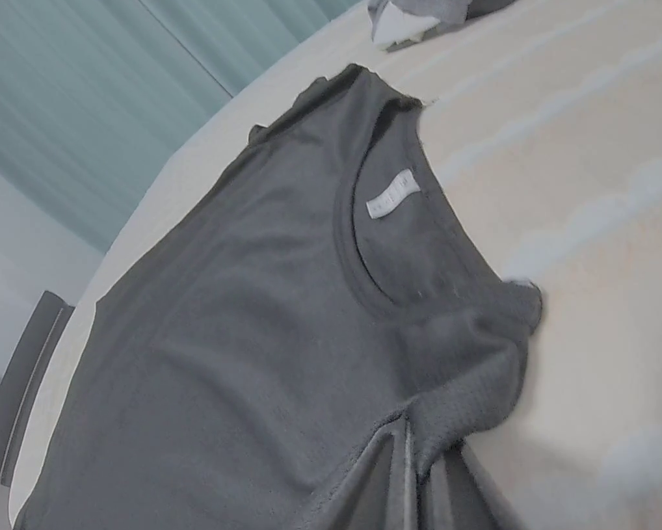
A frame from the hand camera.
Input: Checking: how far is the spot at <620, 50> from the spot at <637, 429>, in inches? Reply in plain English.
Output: Approximately 7.9 inches.
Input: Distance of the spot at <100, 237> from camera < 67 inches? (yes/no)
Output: no
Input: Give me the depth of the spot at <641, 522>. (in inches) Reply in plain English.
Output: That's 1.8 inches.
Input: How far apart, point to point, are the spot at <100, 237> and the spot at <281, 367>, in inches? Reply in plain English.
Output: Roughly 111.9 inches in a straight line.
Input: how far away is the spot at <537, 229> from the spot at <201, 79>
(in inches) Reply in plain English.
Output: My estimate is 72.1 inches.
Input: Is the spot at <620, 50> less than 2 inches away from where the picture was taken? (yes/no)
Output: no
